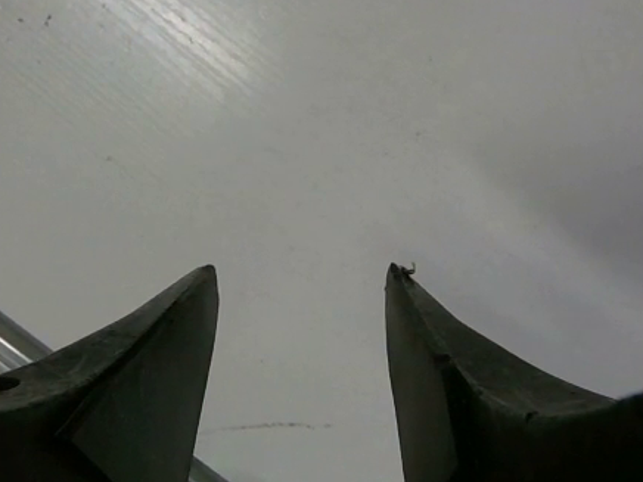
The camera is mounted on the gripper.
Does pixel (297, 184) sit beyond the 500 millimetres mark from the camera?
=> no
Estimate the camera's range to pixel (306, 70).
=> Depth: 264 millimetres.
From the camera's point of view, which is nearer: pixel (190, 372) or pixel (477, 274)?
=> Pixel (190, 372) is closer.
how far between pixel (297, 184) and pixel (494, 260)
=> Estimated: 102 millimetres.
quick check: pixel (574, 273) or pixel (127, 212) closer to cam?
=> Pretty sure it's pixel (574, 273).
Pixel (494, 260) — depth?
=> Looks like 278 millimetres.
